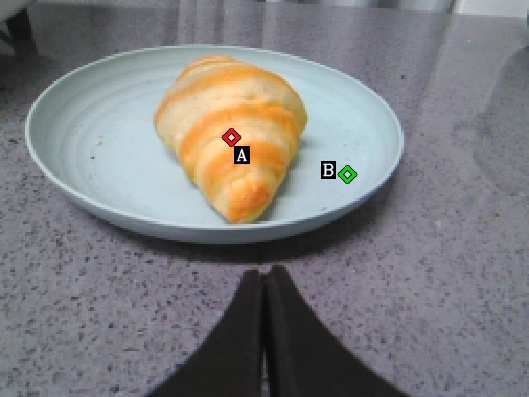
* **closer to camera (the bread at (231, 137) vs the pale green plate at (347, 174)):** the bread
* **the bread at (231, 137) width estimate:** 80 mm
